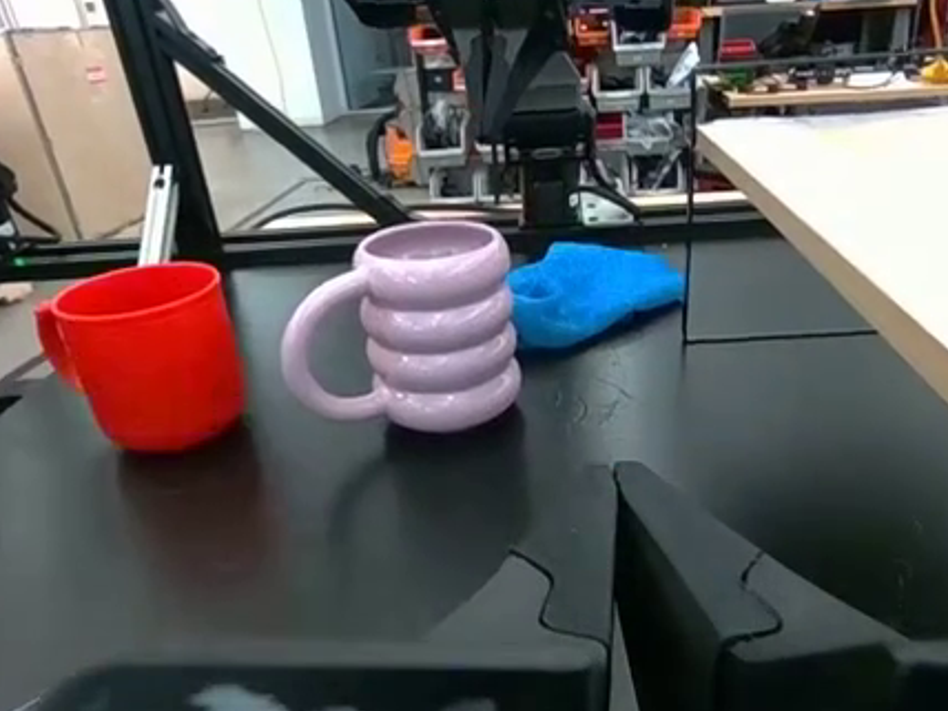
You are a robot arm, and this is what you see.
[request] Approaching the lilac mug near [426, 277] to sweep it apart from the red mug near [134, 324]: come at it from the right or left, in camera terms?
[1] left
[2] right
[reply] 1
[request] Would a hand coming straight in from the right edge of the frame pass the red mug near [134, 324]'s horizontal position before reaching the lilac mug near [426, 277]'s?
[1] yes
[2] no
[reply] 2
